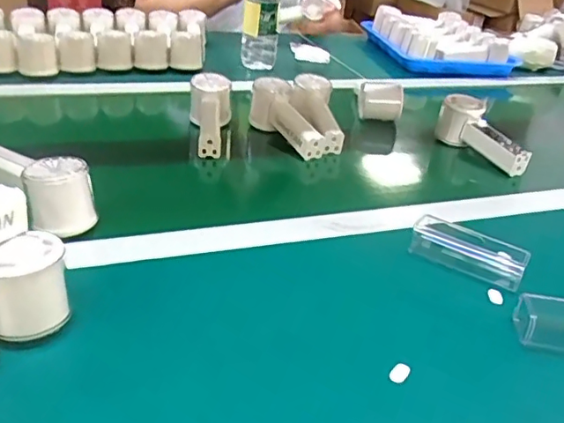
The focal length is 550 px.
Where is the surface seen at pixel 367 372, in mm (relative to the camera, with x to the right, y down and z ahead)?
(72, 137, 471)

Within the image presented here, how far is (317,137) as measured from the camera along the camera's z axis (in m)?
0.700

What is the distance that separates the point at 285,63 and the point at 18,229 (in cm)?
80.1

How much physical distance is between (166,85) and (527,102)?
81.7 centimetres

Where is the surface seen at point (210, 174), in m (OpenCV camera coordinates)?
(-0.092, -0.047, 0.713)

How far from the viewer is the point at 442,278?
1.632ft

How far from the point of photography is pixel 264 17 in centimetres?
101.7

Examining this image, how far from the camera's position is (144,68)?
0.995 metres

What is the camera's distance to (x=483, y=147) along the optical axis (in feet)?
2.459

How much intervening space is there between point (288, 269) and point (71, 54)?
638mm

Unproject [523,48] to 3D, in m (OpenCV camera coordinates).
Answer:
(0.567, -0.383, 1.297)

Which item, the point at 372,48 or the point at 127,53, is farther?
the point at 372,48

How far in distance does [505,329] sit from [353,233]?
0.165m

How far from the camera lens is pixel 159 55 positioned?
3.256 ft

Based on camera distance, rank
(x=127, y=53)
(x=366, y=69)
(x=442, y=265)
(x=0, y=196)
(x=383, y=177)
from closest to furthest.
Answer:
(x=0, y=196), (x=442, y=265), (x=383, y=177), (x=127, y=53), (x=366, y=69)

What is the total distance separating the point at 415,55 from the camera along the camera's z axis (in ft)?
3.792

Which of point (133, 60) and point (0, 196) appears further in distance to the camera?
point (133, 60)

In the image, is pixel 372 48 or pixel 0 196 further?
pixel 372 48

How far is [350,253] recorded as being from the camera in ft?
1.687

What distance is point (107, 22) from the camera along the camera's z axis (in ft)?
3.566

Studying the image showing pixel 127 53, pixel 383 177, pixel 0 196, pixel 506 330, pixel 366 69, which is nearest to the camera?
pixel 0 196

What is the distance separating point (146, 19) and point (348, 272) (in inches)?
32.80

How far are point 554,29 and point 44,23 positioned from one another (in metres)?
1.124
